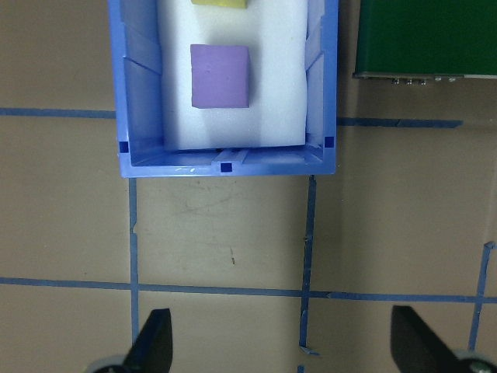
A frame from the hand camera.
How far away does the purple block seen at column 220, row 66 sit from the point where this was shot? 36.2 cm
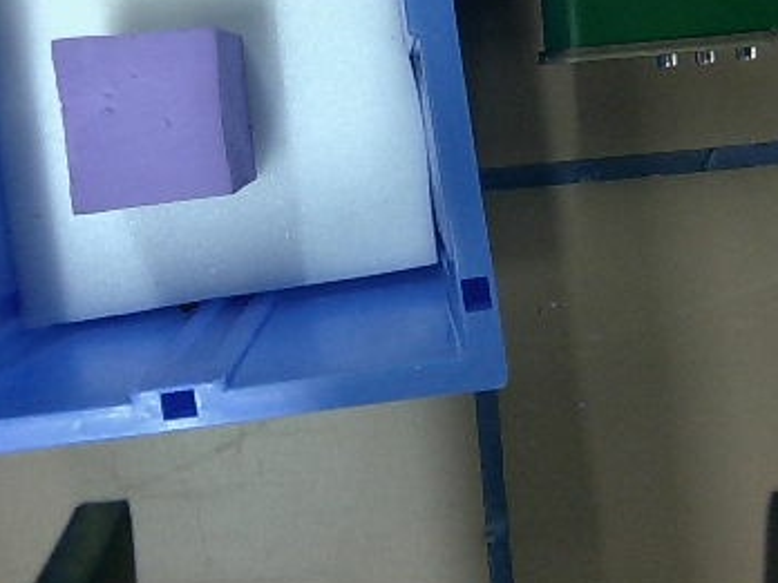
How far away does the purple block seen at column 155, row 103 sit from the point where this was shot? 35.8 cm
